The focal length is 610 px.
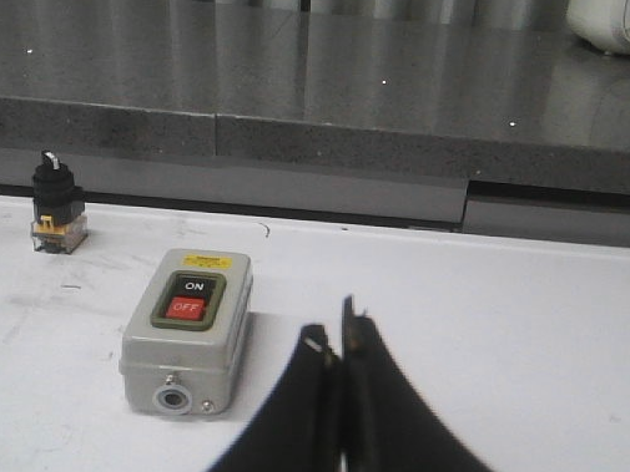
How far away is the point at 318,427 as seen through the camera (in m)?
0.08

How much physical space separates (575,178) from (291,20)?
59.2 centimetres

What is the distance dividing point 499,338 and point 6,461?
30.3 centimetres

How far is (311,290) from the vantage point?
46.3cm

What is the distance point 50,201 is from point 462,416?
32.7cm

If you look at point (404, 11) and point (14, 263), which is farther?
point (404, 11)

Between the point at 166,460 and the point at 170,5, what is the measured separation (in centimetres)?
84.5

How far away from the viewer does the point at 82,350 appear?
0.39 m

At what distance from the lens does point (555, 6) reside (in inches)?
42.06

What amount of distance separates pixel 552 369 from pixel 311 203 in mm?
256

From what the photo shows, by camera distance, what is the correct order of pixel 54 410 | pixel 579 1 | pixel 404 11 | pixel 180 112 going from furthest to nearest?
pixel 404 11 → pixel 579 1 → pixel 180 112 → pixel 54 410

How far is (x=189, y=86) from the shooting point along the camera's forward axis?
0.58 metres

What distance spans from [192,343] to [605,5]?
79.4 centimetres

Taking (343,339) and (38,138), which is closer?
(343,339)

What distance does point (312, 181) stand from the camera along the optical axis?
55.4 centimetres

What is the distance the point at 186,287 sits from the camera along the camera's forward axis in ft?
1.18

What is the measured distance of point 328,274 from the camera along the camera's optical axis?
0.48 meters

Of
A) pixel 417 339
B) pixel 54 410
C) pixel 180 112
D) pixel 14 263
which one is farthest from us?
pixel 180 112

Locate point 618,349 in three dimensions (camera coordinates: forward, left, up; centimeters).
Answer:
(42.4, -20.7, -7.7)

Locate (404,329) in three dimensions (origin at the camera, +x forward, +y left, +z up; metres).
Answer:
(0.429, -0.062, -0.065)

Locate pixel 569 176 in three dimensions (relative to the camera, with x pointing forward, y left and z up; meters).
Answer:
(0.517, -0.216, 0.051)

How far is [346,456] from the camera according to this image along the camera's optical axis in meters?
0.10

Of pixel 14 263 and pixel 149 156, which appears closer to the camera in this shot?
pixel 14 263
